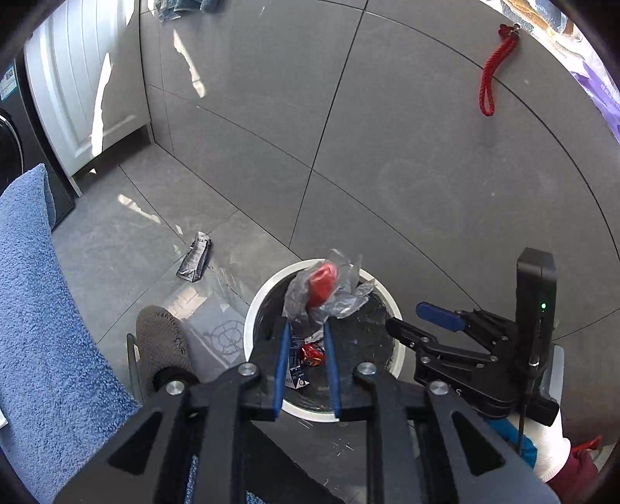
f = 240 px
Input: From this vantage point, how far off is point (271, 396) (mm)?
Output: about 72 mm
Input: Quick one: depth of point (229, 162) (mm)?
Output: about 567 mm
Input: How far from the camera would you say point (147, 279) is (mm)?
Output: about 551 mm
Input: How far back from the lens is point (333, 285) (mm)?
Output: about 128 mm
Input: camera to point (248, 295) distance pls
In mm, please.
Output: about 602 mm
Input: Relative to the camera, is point (474, 236) nearer than point (333, 211)? Return a boolean.
Output: true
